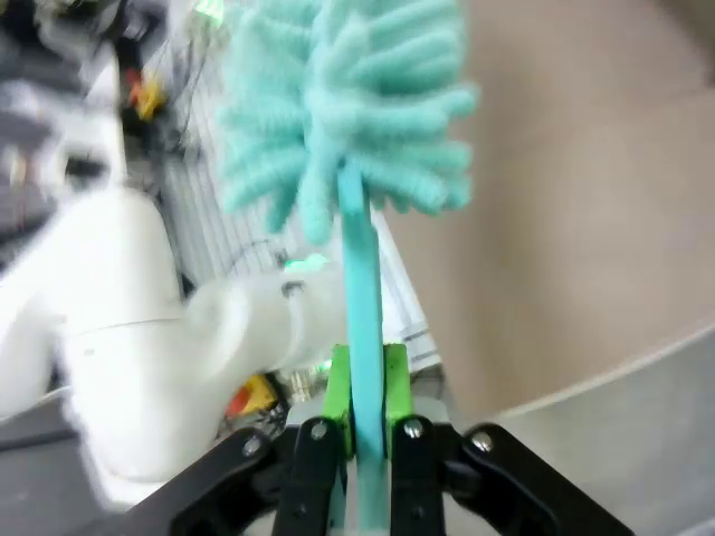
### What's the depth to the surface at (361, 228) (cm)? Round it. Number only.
11

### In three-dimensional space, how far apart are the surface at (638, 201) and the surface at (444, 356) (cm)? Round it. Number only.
24

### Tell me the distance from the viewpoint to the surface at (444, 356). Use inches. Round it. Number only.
15

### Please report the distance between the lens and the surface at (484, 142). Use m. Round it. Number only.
0.36

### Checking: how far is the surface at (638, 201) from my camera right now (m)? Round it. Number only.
0.29

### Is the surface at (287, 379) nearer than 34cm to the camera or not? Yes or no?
no

